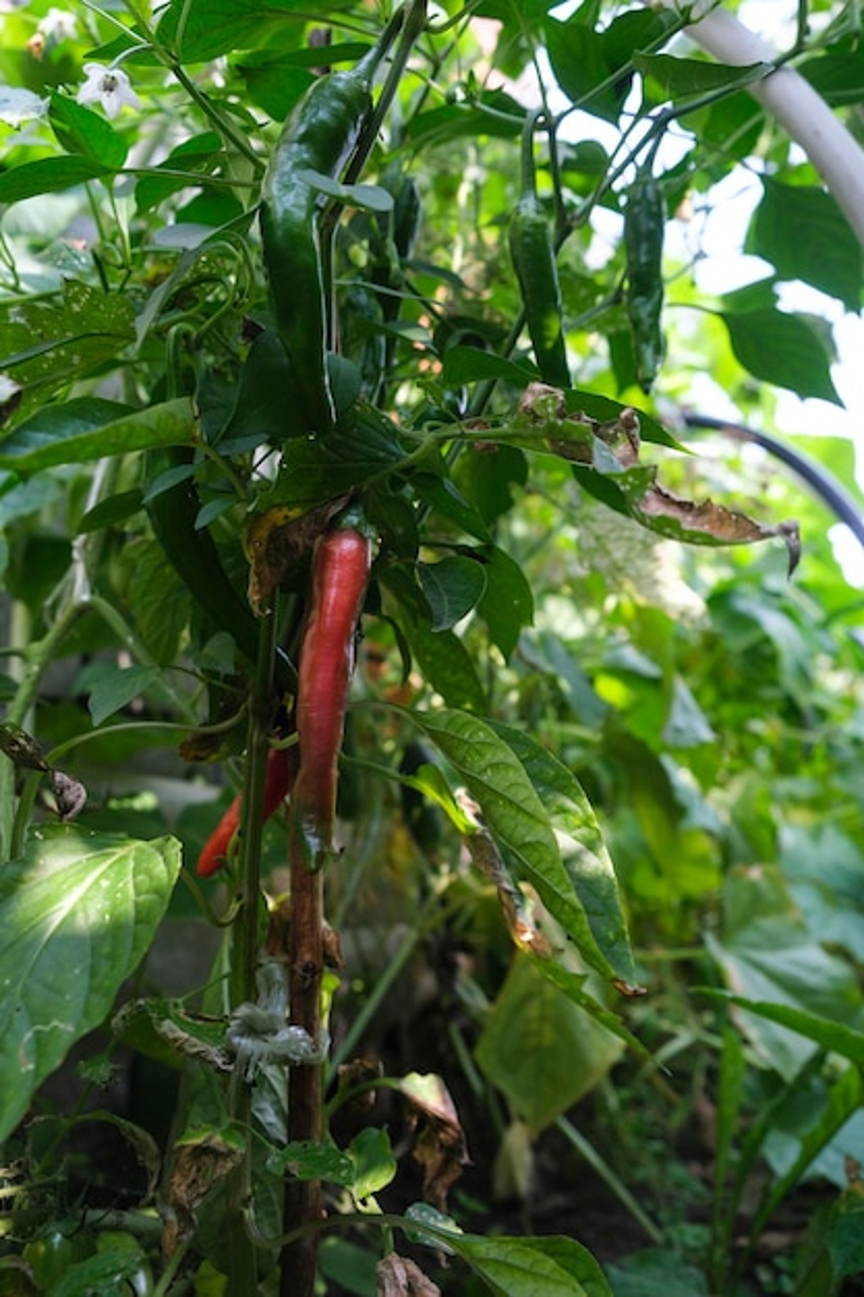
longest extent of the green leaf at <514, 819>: 12 centimetres
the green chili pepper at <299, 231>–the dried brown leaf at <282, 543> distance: 12 centimetres
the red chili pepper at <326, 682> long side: 12 centimetres
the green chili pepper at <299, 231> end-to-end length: 12 centimetres
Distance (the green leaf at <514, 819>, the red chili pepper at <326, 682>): 9 centimetres
